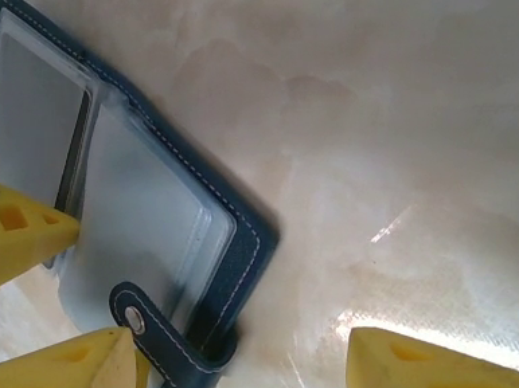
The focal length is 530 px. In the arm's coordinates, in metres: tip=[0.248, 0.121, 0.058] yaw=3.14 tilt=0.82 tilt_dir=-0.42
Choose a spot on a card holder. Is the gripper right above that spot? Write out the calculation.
Card holder: at (171, 255)
Where the gripper would land: (381, 277)
Gap right in the picture: about -0.073 m
Gap up in the picture: about -0.010 m (as if seen from straight overhead; perspective puts the point's pixel above the landing spot)
Picture right, in the arm's axes = (cos(yaw), sin(yaw)) = (cos(3.14), sin(3.14)) = (-1.000, 0.002)
Picture up, in the arm's axes = (-sin(yaw), cos(yaw)) = (-0.002, -1.000)
Move = gap right * picture right + gap up * picture up = -0.073 * (-1.000, 0.002) + (-0.010) * (-0.002, -1.000) = (0.073, 0.010) m
Goal = tip + move = (0.248, 0.121) + (0.073, 0.010) = (0.321, 0.131) m
Distance to move = sqrt(0.073^2 + 0.010^2) = 0.074 m
Lined up (within 0.02 m)? 0.074 >= 0.02, so no
